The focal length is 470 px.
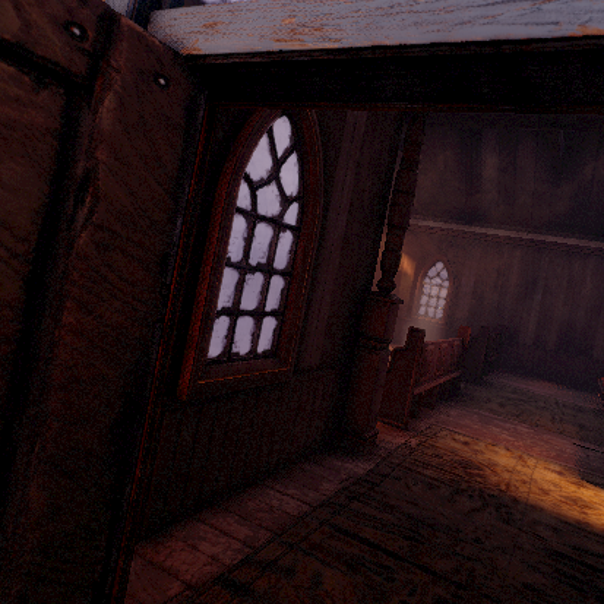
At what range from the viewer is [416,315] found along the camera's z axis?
1494cm

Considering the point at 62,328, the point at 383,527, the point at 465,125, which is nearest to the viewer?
the point at 62,328

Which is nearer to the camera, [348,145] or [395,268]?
[348,145]

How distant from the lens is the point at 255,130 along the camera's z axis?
304cm

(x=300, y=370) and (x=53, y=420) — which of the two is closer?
(x=53, y=420)

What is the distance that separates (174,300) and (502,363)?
1384cm

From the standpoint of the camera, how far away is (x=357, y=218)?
4.65 meters

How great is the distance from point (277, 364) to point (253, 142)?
1735 mm

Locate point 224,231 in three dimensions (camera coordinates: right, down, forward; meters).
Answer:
(-0.47, -0.45, 3.00)

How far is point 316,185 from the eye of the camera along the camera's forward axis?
378 cm

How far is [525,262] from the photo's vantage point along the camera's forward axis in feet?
43.4

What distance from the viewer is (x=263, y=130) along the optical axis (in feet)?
10.3

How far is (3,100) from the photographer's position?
2.59ft

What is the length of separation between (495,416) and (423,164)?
8.68 metres

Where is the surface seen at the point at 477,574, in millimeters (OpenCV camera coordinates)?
(1171, 1782, 3055)

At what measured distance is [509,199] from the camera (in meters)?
13.0

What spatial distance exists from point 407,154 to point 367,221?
33.3 inches

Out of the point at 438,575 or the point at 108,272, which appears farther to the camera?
the point at 438,575

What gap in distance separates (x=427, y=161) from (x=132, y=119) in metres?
13.8

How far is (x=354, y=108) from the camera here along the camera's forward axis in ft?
3.53

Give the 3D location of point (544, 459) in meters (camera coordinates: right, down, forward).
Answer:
(3.06, 1.96, 5.63)

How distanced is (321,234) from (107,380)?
322 cm

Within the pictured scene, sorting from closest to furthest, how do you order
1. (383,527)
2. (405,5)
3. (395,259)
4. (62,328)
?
(405,5) → (62,328) → (383,527) → (395,259)
